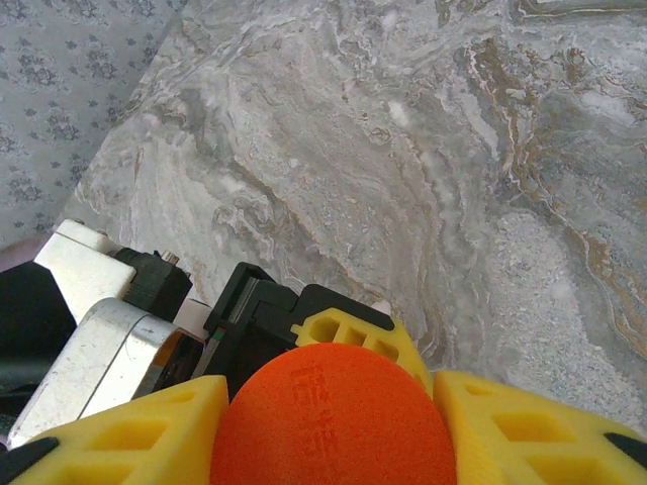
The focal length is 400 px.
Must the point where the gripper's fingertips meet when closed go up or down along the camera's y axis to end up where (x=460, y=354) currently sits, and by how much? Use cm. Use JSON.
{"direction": "down", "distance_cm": 4.4}

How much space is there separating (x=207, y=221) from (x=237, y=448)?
386 millimetres

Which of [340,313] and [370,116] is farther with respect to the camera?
[370,116]

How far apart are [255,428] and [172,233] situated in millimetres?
422

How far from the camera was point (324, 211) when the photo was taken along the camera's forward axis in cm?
37.0

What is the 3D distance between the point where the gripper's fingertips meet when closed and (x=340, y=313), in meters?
0.06

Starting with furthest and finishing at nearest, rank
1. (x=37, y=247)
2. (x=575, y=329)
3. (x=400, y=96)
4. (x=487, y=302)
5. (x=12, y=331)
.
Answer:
(x=400, y=96) → (x=487, y=302) → (x=575, y=329) → (x=12, y=331) → (x=37, y=247)

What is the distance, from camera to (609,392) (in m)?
0.23

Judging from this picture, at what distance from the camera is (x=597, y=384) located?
238mm

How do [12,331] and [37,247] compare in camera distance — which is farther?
[12,331]

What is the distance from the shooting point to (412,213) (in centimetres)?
32.6

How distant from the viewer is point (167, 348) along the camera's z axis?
0.334ft

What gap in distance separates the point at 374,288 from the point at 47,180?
1.962 ft

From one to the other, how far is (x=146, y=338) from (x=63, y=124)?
0.67 metres

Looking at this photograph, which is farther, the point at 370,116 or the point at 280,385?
the point at 370,116

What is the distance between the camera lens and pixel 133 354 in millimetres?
97

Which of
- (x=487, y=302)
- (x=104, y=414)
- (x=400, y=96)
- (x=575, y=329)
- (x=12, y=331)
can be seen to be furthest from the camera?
(x=400, y=96)

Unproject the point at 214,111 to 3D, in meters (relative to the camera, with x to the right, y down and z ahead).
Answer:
(-0.137, -0.164, 0.490)

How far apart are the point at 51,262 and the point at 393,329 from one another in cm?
11.8

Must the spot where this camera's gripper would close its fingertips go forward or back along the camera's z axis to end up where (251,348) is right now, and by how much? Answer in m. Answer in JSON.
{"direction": "forward", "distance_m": 0.069}

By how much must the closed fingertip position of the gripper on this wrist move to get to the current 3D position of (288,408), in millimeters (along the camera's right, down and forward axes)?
(-9, -1, -11)

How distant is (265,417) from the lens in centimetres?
8.2

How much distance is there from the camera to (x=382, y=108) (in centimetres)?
37.0

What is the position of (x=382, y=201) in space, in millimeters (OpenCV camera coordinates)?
(50, -36, 343)

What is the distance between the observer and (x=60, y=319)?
166 mm

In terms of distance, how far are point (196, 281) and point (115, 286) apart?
1.060ft

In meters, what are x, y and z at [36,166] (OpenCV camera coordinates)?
(-0.454, -0.121, 0.616)
